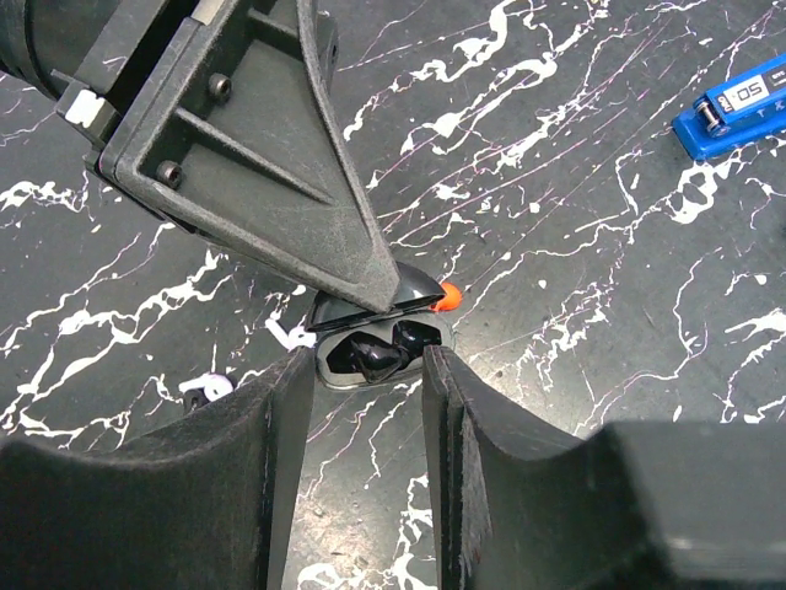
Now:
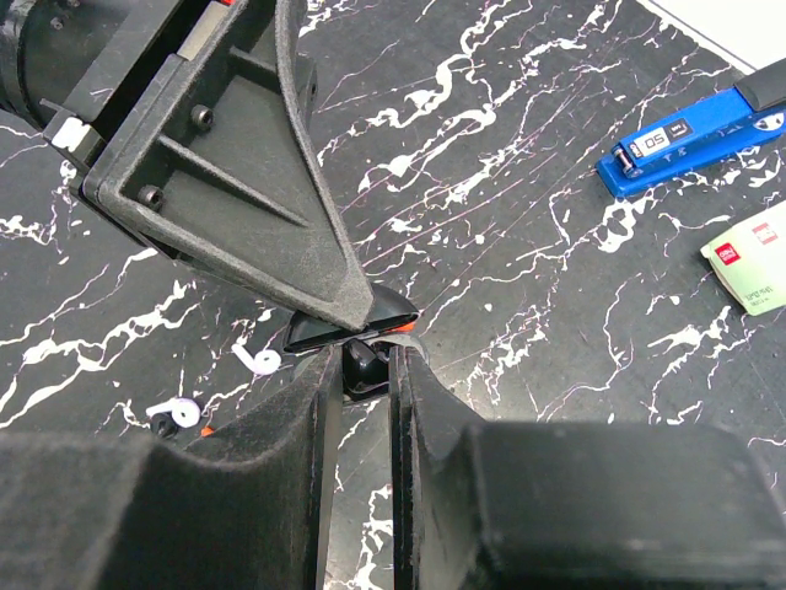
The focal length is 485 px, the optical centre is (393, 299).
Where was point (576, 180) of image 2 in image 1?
[648, 139]
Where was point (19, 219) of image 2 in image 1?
[51, 185]
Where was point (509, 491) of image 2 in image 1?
on the gripper
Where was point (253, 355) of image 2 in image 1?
[287, 331]
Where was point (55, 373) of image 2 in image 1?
[90, 344]
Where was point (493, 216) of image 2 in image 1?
[550, 182]
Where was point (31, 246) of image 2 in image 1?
[64, 213]
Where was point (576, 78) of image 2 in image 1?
[653, 18]
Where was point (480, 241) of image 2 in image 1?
[535, 210]
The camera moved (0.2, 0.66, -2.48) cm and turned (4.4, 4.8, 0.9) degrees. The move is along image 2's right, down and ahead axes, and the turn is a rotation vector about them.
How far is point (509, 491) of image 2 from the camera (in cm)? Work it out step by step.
In image 1: it moves with the camera, so can't triangulate
Depth by eye ≈ 3.1 cm
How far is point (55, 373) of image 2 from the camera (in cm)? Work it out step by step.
In image 1: (90, 344)
Lens distortion: small
Corrected for the turn = (90, 344) rotated by (-4.4, -4.8, -0.9) degrees = (28, 391)
Shift in x = 28 − 55 = -27 px
Pixels from centre = 28 − 393 = -365 px
Depth = (focal length × move right − pixels from centre × move ahead) ÷ shift = (485 × 0.2 − (-365) × (-2.48)) ÷ (-27) = (97 − 905.2) ÷ (-27) = -808.2 ÷ (-27) = 29.9 cm
